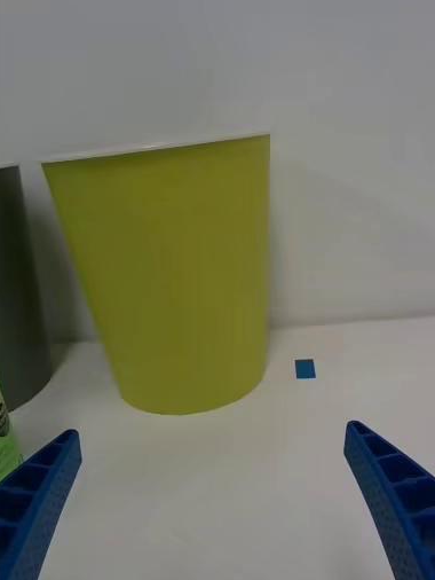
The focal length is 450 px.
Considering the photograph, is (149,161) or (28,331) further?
(28,331)

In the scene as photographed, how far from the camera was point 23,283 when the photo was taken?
0.429 metres

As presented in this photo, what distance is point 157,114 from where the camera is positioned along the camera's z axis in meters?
0.475

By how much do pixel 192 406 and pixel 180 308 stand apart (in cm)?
9.8

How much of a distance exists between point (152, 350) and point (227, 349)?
2.54 inches

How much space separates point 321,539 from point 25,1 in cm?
53.3

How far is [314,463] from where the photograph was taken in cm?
33.1

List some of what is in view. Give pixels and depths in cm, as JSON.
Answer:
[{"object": "light green bin", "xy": [175, 274], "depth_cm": 35.1}]

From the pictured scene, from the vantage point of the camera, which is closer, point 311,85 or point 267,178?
point 267,178

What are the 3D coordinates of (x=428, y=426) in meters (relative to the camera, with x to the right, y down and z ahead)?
(0.170, 0.110, 0.357)

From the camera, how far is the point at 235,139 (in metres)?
0.326

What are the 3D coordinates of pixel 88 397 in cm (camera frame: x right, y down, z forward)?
(-13.1, 10.9, 45.0)

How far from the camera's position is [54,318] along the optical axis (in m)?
0.576

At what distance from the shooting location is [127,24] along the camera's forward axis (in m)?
0.446

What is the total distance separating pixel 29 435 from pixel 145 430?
109 millimetres

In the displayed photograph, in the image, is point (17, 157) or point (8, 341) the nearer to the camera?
point (8, 341)

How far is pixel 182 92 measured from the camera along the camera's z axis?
1.530 ft

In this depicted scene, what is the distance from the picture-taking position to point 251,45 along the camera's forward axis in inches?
17.63
